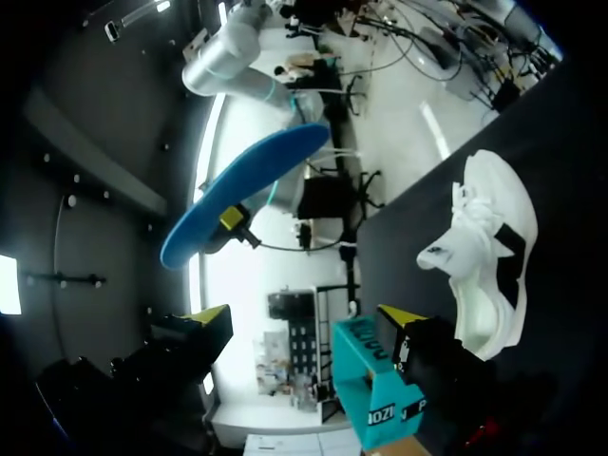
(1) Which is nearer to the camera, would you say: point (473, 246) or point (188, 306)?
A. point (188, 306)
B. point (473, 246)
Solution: B. point (473, 246)
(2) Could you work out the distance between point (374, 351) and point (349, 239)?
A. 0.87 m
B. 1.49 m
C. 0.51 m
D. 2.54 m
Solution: D. 2.54 m
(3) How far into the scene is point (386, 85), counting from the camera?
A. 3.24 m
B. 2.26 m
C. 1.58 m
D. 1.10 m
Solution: C. 1.58 m
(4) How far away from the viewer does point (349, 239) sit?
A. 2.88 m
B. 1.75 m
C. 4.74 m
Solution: A. 2.88 m
